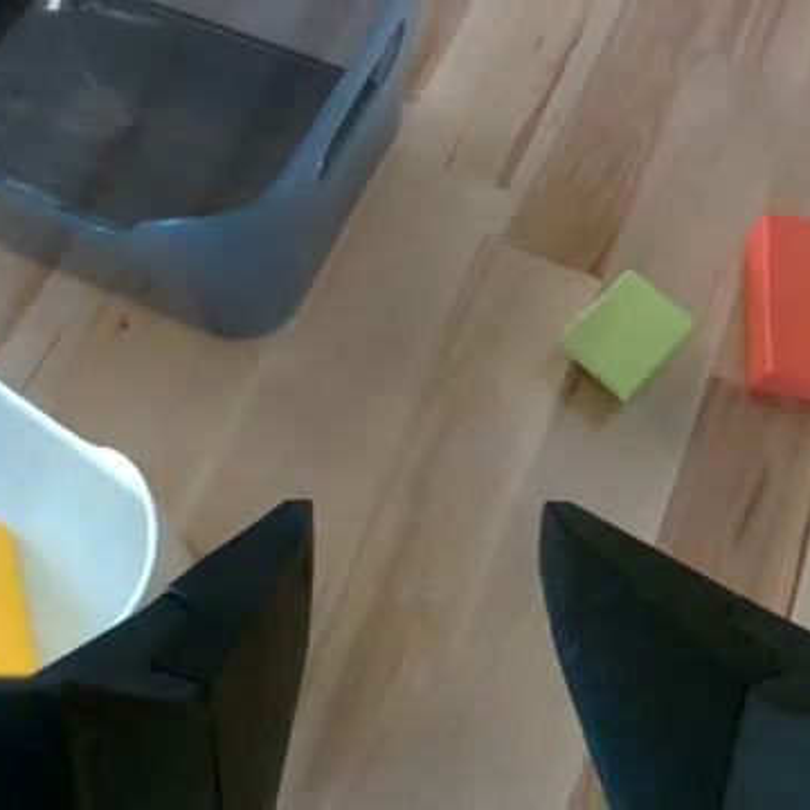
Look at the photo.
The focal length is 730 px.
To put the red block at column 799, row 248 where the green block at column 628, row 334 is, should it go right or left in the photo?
Left.

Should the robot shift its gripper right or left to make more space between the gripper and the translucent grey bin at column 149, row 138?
Right.

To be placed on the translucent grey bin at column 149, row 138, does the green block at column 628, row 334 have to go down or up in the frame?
Up.

